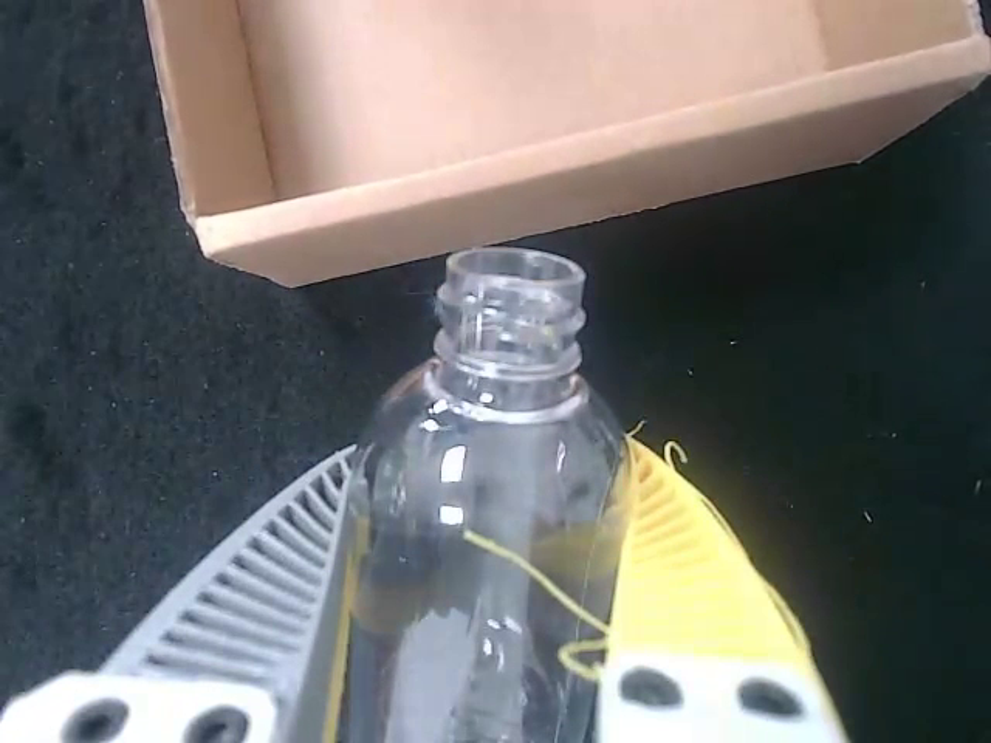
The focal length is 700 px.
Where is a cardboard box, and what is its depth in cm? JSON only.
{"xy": [544, 171], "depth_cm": 13.9}
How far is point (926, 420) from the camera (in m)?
0.18
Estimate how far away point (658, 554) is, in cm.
9.9
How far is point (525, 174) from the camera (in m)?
0.14
